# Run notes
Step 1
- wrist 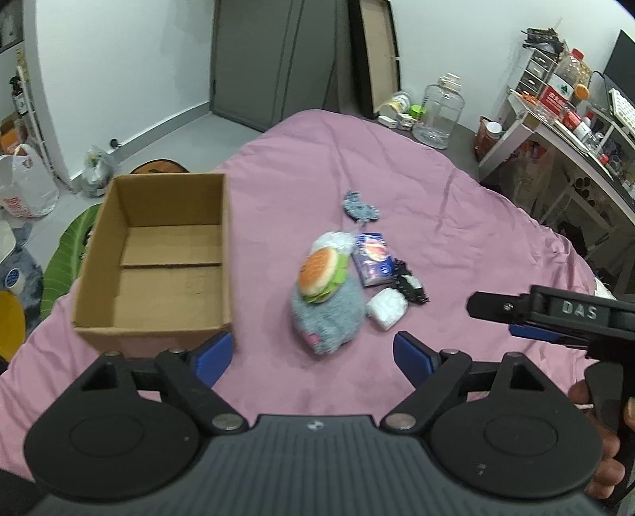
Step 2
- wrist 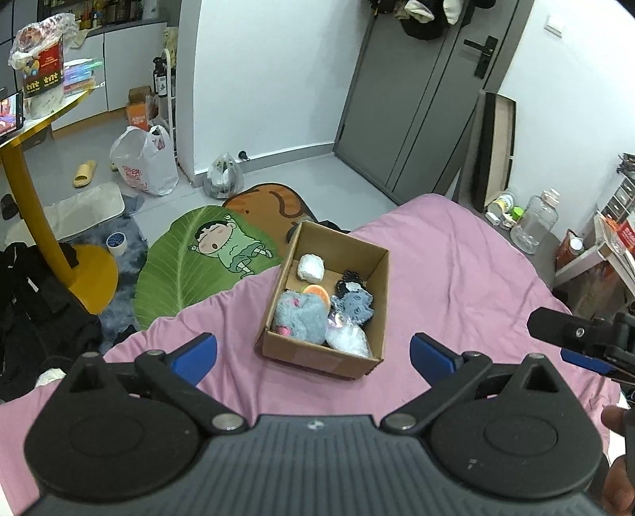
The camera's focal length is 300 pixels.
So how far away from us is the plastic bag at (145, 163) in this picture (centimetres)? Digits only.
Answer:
101.4
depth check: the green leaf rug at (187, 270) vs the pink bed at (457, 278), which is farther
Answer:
green leaf rug
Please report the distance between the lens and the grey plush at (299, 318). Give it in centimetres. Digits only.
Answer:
36.4
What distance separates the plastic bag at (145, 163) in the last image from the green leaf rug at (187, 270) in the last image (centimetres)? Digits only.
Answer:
49.7
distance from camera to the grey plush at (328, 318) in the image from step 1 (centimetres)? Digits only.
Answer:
28.3
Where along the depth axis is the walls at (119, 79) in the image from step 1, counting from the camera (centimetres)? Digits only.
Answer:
83.9
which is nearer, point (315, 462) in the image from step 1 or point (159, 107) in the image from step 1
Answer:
point (315, 462) in the image from step 1
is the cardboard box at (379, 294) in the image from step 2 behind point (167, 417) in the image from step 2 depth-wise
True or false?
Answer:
true
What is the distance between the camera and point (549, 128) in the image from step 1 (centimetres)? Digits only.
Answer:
44.8
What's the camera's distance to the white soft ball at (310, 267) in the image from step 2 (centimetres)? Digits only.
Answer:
47.3
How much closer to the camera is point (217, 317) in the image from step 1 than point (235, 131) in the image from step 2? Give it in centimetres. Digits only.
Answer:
91.6
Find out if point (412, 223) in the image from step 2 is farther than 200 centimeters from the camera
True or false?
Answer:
false
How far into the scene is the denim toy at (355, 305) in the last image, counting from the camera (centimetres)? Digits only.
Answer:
43.4
